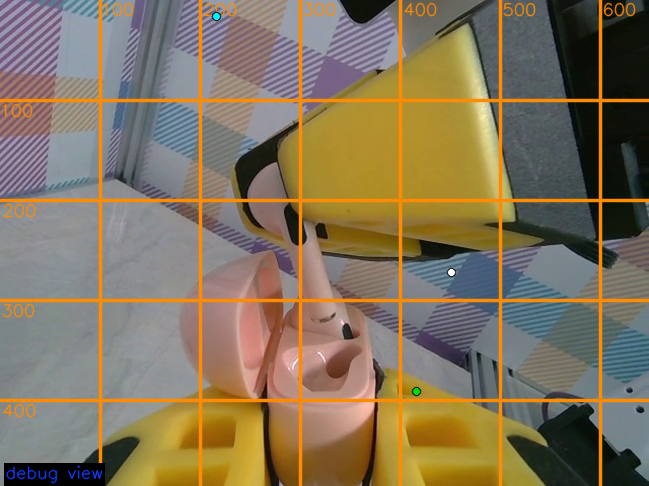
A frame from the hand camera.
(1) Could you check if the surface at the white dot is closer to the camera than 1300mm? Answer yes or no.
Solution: Yes
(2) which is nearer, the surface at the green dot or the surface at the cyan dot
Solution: surface at the green dot
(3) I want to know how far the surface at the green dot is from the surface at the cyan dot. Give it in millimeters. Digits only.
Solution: 743
